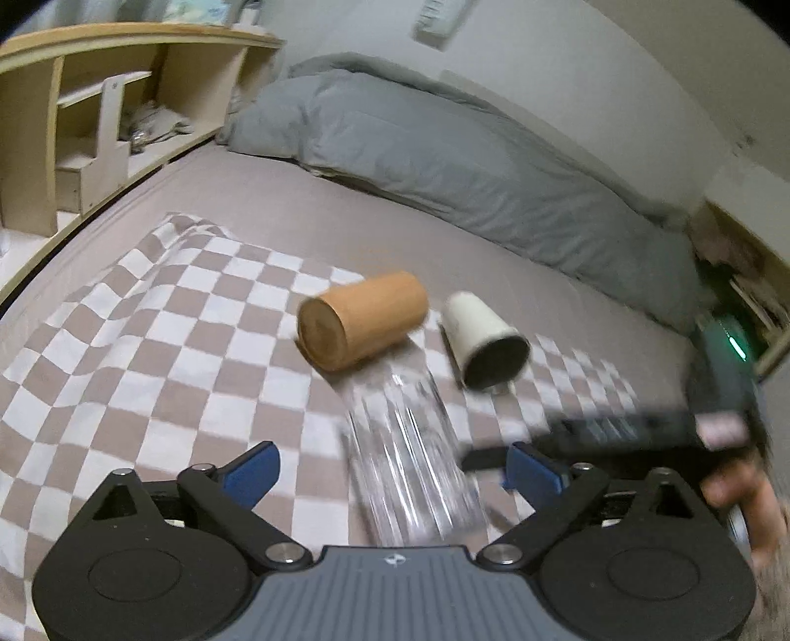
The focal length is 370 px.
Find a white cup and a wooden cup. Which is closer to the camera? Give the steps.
White cup: at (489, 350), depth: about 39.4 cm
Wooden cup: at (344, 326), depth: about 29.7 cm
Compare the depths: 29.7 < 39.4
Answer: wooden cup
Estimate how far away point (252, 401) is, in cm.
28.2
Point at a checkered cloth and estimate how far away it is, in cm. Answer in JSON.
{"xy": [171, 364], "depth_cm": 26.8}
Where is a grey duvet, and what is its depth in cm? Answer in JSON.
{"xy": [432, 148], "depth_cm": 88.5}
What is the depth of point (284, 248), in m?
0.564
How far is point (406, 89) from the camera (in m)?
0.916
